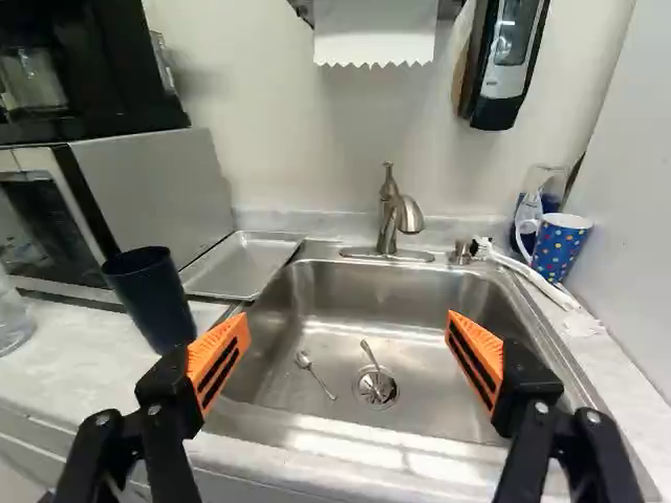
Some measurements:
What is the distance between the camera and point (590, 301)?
about 50.4 cm
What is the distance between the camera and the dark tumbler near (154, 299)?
about 37.3 cm
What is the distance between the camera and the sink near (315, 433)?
about 31.8 cm
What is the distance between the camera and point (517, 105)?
about 50.8 cm
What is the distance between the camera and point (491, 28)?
about 45.1 cm
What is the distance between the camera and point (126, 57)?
about 45.2 cm
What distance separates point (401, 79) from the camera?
about 59.1 cm
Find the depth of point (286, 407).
about 54.9 cm
